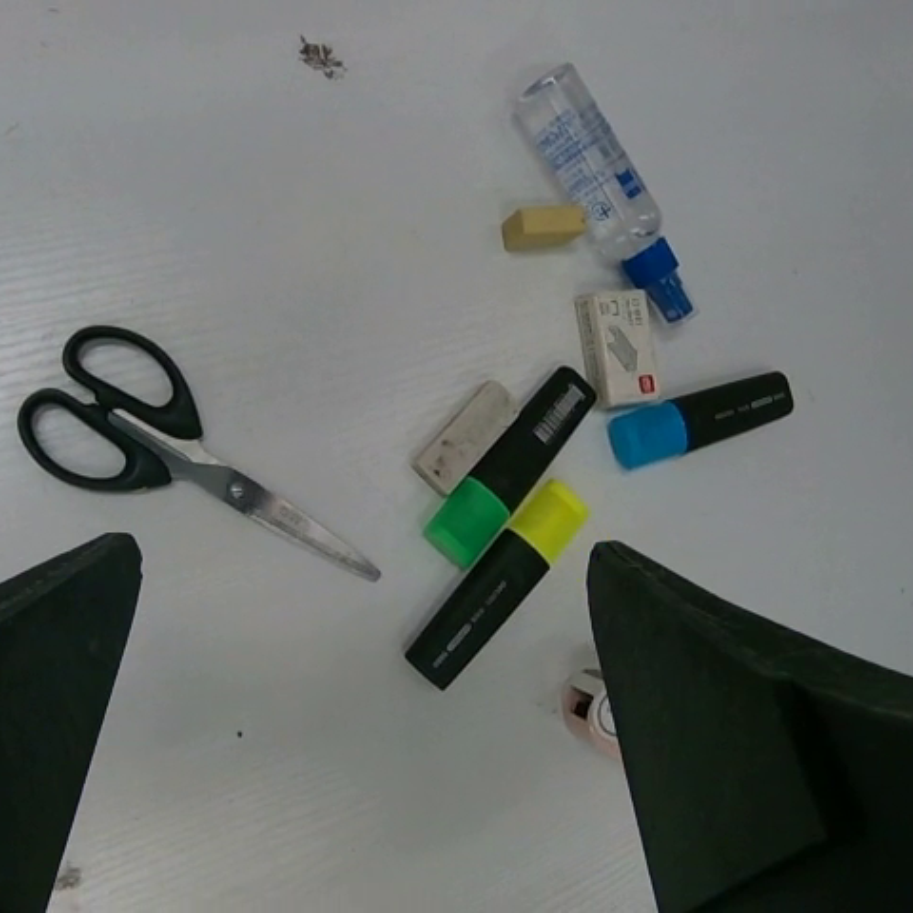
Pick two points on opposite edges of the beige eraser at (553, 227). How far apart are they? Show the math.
True size ≈ 3.9 cm
Opposite edges: (501, 230), (586, 226)
Apparent size = √((586 - 501)² + (230 - 226)²) = 85 px
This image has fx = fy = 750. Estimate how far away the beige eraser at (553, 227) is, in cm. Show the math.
Depth = focal length × true size / apparent size = 750 × 3.9 / 85 = 34.4 cm
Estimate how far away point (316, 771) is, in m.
0.310
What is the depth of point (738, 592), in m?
0.372
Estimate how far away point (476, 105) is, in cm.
34.8
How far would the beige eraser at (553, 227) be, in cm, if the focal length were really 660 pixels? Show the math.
Depth = focal length × true size / apparent size = 660 × 3.9 / 85 = 30.3 cm
